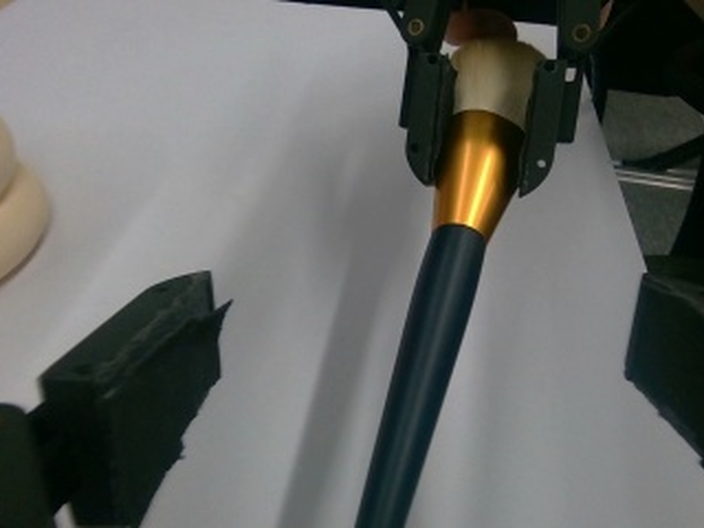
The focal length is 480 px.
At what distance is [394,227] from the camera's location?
26.2 cm

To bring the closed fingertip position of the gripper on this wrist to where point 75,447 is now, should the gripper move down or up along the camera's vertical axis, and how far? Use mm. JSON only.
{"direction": "down", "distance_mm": 17}

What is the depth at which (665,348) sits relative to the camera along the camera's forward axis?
0.081 metres

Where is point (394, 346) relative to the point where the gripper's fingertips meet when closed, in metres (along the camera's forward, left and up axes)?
(0.101, -0.003, -0.030)

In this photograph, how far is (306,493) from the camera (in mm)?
173

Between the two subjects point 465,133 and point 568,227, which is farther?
point 568,227

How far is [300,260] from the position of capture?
0.246 meters

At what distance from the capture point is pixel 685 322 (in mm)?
76

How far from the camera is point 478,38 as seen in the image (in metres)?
0.158

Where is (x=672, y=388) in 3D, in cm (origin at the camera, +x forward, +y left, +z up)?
(8.0, -5.6, -2.2)

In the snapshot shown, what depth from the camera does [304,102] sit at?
343 millimetres

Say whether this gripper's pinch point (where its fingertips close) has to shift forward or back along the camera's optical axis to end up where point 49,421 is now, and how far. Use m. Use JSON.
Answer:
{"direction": "back", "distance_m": 0.050}

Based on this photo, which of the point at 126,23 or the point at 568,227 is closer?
the point at 568,227

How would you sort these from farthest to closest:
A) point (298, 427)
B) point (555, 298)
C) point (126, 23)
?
point (126, 23) > point (555, 298) > point (298, 427)

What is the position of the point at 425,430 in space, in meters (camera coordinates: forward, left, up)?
(0.107, -0.017, -0.037)

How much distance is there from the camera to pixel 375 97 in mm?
350

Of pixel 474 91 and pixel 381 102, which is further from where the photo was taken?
pixel 381 102

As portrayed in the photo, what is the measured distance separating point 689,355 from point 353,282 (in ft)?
0.559

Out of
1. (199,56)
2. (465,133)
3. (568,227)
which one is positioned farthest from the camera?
(199,56)

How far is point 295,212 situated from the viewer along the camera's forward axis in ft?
0.883

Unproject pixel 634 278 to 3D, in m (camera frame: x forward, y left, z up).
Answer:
(0.241, -0.149, -0.008)

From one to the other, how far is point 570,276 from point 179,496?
0.203 m

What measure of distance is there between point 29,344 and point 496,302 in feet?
0.693

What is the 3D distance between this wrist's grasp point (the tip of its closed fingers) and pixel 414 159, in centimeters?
5.1

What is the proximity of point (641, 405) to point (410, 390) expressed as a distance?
133mm

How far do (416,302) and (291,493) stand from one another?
3.68 inches

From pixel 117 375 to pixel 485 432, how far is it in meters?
0.159
